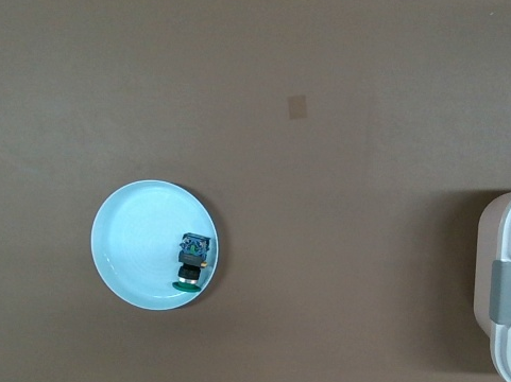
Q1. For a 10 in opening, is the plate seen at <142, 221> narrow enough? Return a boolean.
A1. true

